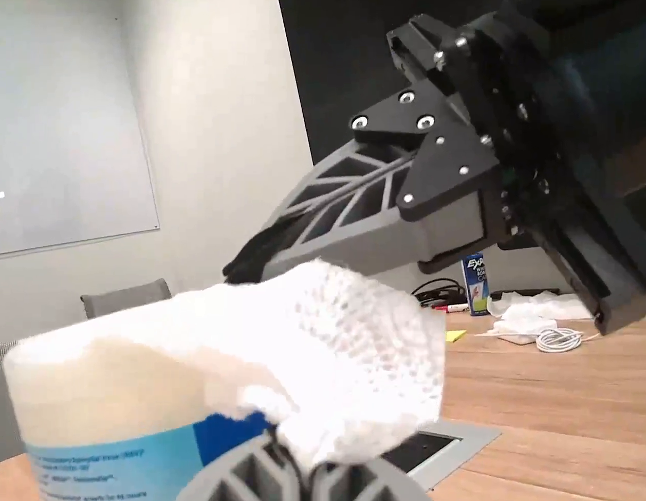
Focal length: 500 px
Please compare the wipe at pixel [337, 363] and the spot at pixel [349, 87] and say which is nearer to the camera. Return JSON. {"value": "wipe at pixel [337, 363]"}
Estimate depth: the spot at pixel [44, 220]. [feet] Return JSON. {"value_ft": 7.8}
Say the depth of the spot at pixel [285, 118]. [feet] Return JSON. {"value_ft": 6.1}
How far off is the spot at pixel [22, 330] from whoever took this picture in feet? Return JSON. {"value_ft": 7.4}
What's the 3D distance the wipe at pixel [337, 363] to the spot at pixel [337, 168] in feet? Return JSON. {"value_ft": 0.3}
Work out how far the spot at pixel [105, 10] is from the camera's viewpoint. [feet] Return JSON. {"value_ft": 8.9}
